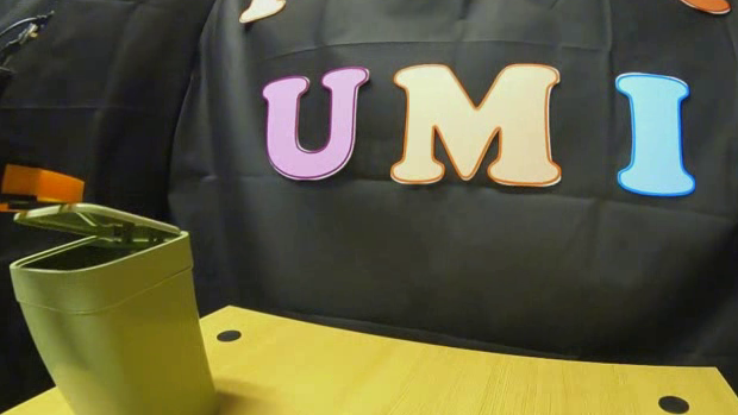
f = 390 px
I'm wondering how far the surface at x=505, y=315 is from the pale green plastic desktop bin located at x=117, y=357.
28 inches
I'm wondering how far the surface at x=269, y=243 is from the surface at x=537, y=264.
25 inches
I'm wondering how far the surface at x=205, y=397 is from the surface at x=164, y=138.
39 inches
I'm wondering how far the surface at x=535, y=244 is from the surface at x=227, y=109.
35 inches
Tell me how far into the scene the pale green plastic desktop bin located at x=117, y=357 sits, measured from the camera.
11 inches
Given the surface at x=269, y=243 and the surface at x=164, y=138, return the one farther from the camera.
The surface at x=164, y=138
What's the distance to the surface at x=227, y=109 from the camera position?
41 inches
